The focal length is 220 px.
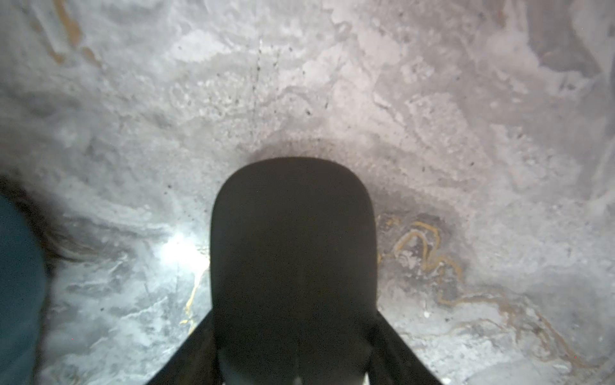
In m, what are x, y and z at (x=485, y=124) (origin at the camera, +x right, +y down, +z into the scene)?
(0.074, -0.024, 0.083)

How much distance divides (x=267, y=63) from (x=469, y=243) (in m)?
0.110

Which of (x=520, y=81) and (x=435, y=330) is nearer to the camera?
(x=520, y=81)

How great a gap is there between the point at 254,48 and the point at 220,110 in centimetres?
2.2

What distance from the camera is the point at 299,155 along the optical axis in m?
0.081

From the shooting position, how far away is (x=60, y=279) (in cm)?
8.6

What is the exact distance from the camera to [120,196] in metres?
0.080

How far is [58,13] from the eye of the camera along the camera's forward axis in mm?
66

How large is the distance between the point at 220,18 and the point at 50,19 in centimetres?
5.2

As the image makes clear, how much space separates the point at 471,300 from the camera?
104 millimetres

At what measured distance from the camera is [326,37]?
7.2 cm

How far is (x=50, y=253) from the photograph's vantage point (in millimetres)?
84

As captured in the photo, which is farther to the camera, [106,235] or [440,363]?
[440,363]

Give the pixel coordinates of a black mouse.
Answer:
(294, 234)

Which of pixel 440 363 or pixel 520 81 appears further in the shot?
pixel 440 363

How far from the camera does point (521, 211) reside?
9.4 cm

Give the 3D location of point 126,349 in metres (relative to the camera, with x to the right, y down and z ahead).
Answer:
(-0.077, 0.067, 0.097)
